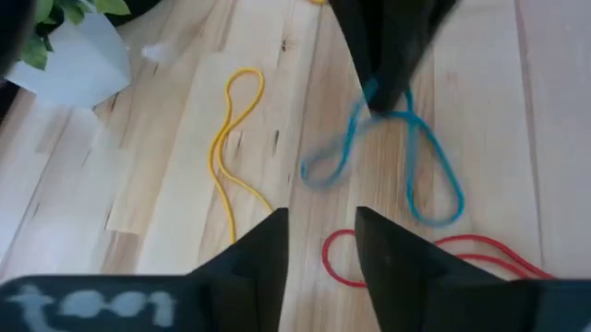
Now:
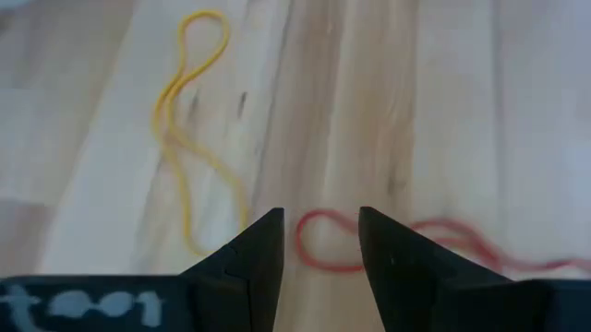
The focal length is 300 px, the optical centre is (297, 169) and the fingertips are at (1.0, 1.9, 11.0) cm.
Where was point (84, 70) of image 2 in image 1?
[162, 127]
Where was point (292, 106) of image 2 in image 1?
[317, 138]
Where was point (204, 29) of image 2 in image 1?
[245, 83]
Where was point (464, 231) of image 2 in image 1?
[493, 247]
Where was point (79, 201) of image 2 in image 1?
[158, 231]
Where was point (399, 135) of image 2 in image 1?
[420, 154]
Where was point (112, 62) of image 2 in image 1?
[180, 118]
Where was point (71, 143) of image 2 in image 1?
[153, 185]
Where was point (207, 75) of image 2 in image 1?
[247, 120]
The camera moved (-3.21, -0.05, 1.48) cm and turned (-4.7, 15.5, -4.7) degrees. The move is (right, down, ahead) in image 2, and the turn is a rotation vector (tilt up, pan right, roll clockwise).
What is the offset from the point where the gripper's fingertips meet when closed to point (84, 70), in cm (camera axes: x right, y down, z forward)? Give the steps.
Match in image 1: (162, 127)
Lens distortion: small
With the camera's turn undone = (162, 127) rotated by (4.7, -15.5, 4.7) degrees = (50, 74)
Parallax in x = 50 - 84 = -34 px
Pixels from centre = 50 - 297 = -247 px
Depth = (focal length × move right - pixels from centre × move ahead) / parallax = (300 × (-3.21) - (-247) × 1.48) / (-34) = (-963 - (-365.56)) / (-34) = -597.44 / (-34) = 17.6 cm
Right of the camera ≈ -12.7 cm
Down from the camera ≈ -5.9 cm
Offset = (right, down, depth) - fingertips = (-12.7, -5.9, 17.6) - (1.0, 1.9, 11.0) = (-13.7, -7.8, 6.6) cm
Between the fingers? no
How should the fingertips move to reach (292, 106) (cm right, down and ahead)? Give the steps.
Match in image 1: (317, 138)
Lens distortion: small
With the camera's turn undone = (317, 138) rotated by (4.7, -15.5, 4.7) degrees = (238, 110)
Parallax in x = 238 - 292 = -54 px
Pixels from centre = 238 - 297 = -59 px
Depth = (focal length × move right - pixels from centre × move ahead) / parallax = (300 × (-3.21) - (-59) × 1.48) / (-54) = (-963 - (-87.32)) / (-54) = -875.68 / (-54) = 16.2 cm
Right of the camera = (x - centre x) × depth / focal length = (292 - 297) × 16.2 / 300 = -0.3 cm
Down from the camera = (y - centre y) × depth / focal length = (106 - 169) × 16.2 / 300 = -3.4 cm
Offset = (right, down, depth) - fingertips = (-0.3, -3.4, 16.2) - (1.0, 1.9, 11.0) = (-1.3, -5.3, 5.2) cm
Between the fingers? no
